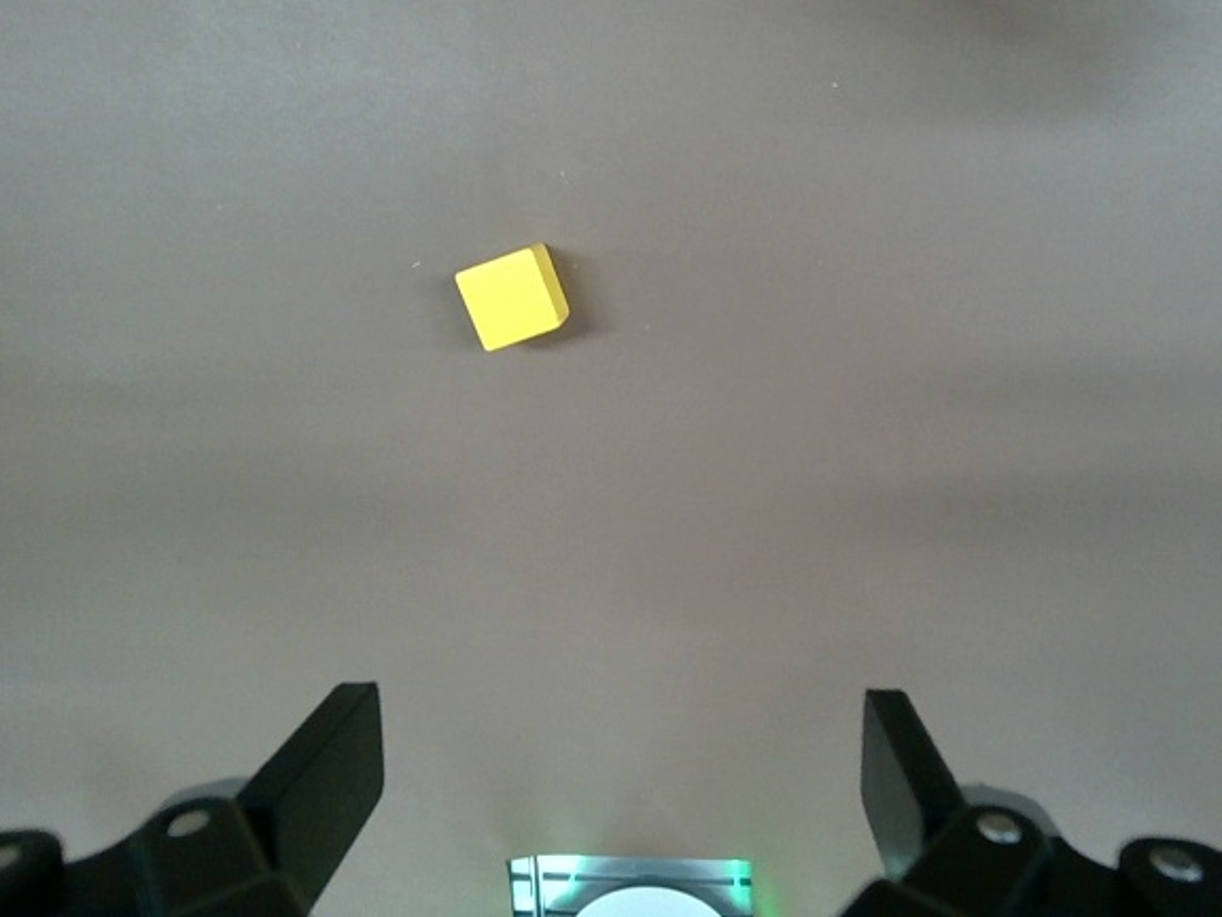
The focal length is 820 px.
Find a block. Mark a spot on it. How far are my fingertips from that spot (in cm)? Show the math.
Where the fingertips would meet: pixel (630, 710), depth ≈ 16.4 cm
Block: pixel (512, 291), depth ≈ 48.4 cm
Forward = object depth - fingertip depth = 48.4 - 16.4 = 32.0 cm
Right of the fingertips ≈ -9.0 cm
Down from the fingertips ≈ -13.0 cm
Distance = √(forward² + right² + down²) = √(32.0² + (-9.0)² + (-13.0)²) = 35.7 cm
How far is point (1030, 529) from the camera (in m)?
0.57
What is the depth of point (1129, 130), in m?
0.49
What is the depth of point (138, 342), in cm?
54.9
